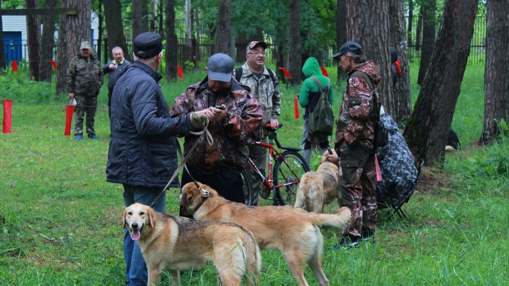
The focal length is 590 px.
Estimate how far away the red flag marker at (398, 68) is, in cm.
1332.0
